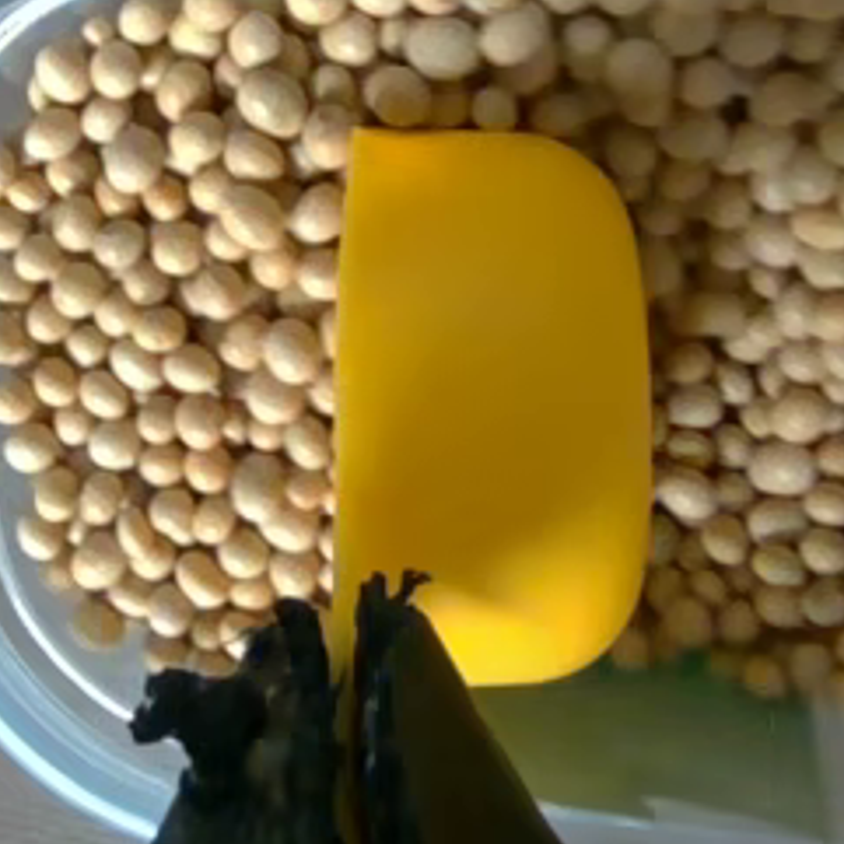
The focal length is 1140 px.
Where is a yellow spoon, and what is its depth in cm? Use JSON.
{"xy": [495, 429], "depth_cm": 11.3}
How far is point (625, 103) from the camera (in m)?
0.121
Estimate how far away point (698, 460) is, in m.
0.137
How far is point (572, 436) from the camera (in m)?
0.114
